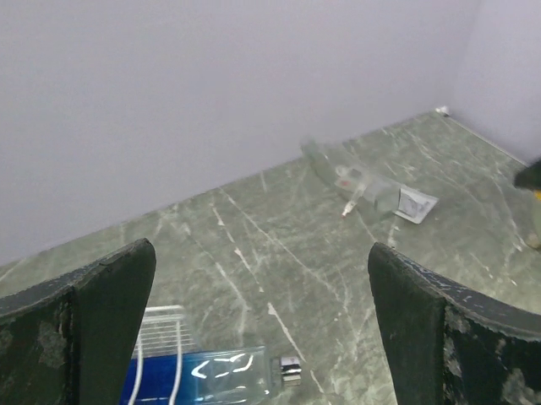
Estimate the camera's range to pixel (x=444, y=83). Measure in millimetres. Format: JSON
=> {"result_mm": 861}
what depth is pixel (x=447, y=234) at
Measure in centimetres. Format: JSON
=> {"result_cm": 61.2}
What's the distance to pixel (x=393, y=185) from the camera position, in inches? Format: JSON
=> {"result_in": 27.6}
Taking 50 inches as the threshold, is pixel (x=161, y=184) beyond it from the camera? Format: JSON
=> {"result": false}
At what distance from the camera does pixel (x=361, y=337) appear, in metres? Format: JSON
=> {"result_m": 0.490}
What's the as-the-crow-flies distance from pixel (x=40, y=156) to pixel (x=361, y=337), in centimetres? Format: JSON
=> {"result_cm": 52.7}
